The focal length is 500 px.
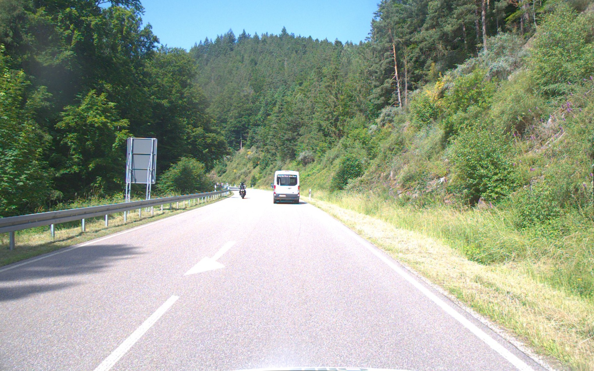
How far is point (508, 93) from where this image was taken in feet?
80.4

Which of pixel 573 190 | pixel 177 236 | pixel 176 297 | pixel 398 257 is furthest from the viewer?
pixel 177 236

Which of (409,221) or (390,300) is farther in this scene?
(409,221)

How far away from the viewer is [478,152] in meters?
17.4

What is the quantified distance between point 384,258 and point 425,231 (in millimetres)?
5198

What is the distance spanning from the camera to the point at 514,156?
1757cm

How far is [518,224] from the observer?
44.3ft

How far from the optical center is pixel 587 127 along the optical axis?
15.5 m

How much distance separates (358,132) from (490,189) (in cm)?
5331

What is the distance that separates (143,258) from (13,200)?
877cm

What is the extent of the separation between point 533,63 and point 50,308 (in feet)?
72.9

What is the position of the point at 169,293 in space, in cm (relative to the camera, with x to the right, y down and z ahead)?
(-185, 148, 700)

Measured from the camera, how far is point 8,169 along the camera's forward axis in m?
15.8

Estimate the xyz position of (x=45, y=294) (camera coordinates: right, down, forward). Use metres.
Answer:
(-3.55, 1.47, 6.90)

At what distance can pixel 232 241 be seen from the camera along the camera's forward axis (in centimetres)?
1311

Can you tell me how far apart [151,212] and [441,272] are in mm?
17784

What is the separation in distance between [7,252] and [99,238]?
333 centimetres

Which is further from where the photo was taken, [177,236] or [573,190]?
[177,236]

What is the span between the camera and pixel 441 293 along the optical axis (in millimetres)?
7141

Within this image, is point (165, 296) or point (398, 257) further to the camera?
point (398, 257)

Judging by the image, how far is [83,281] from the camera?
7.83m

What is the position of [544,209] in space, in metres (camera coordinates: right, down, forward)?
(6.23, 0.66, 12.85)

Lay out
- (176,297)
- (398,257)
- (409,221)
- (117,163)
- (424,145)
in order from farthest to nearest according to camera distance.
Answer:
1. (117,163)
2. (424,145)
3. (409,221)
4. (398,257)
5. (176,297)
